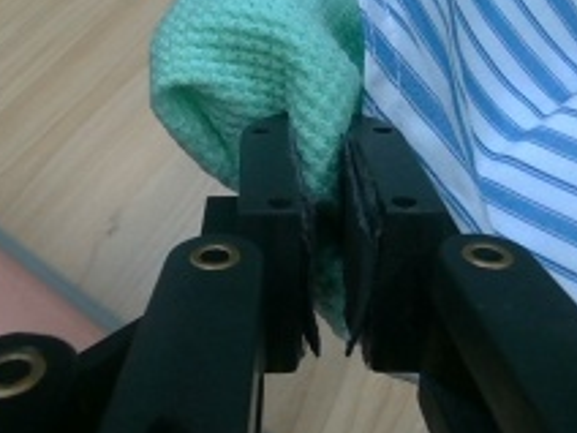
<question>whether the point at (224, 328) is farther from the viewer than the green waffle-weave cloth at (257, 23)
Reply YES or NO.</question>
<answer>NO</answer>
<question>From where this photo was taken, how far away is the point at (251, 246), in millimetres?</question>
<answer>75 mm</answer>
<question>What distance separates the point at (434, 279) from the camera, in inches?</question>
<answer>2.9 in</answer>
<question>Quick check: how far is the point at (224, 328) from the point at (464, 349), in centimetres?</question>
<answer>2.6 cm</answer>
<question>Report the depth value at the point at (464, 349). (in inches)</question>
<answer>2.6 in</answer>
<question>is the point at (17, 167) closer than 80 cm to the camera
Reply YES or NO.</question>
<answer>YES</answer>
